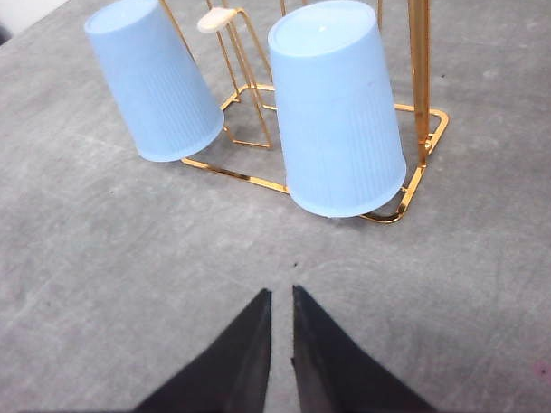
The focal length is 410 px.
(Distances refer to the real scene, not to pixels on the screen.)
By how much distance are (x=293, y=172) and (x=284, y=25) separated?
0.09m

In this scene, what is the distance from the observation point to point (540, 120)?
32.1cm

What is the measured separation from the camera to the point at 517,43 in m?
0.39

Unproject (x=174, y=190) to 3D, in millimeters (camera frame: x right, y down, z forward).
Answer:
(-95, -15, 384)

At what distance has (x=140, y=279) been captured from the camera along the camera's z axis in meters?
0.33

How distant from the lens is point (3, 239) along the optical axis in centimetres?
40.2

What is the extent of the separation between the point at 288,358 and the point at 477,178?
0.19m

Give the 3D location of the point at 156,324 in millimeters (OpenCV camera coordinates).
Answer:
(-85, 85, 295)

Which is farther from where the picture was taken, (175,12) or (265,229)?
(175,12)

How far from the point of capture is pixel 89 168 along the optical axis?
0.44 meters

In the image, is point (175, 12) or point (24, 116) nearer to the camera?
point (24, 116)

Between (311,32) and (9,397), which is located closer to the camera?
(311,32)

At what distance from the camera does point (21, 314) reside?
1.099 ft

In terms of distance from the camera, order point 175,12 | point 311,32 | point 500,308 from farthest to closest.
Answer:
1. point 175,12
2. point 500,308
3. point 311,32

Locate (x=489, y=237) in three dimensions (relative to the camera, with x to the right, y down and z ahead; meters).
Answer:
(0.141, 0.020, 0.270)

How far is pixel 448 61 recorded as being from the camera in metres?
0.40

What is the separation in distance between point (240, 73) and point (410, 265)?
32.1 cm

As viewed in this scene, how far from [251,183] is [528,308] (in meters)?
0.23

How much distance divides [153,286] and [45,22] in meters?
0.72

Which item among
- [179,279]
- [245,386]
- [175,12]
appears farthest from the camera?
[175,12]

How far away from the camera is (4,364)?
308 mm

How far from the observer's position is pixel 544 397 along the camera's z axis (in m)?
0.21

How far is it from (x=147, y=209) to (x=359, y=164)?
219 millimetres
